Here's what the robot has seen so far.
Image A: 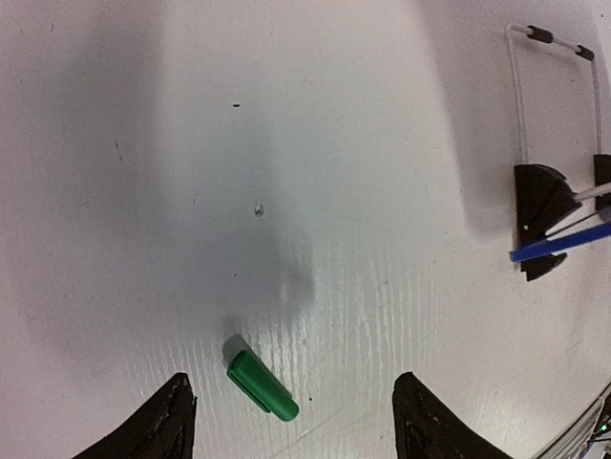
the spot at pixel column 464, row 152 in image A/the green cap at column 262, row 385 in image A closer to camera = green cap at column 262, row 385 in image A
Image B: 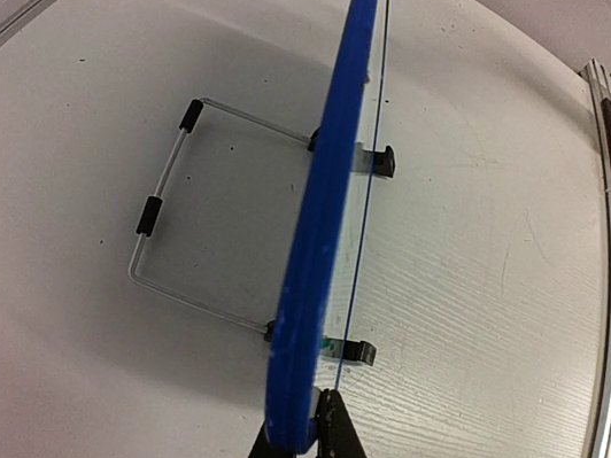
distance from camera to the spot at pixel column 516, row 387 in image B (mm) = 284
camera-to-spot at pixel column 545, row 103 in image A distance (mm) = 182
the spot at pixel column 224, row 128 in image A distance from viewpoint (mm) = 121
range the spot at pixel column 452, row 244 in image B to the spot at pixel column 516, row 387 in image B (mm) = 140
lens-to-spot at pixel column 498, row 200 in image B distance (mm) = 356
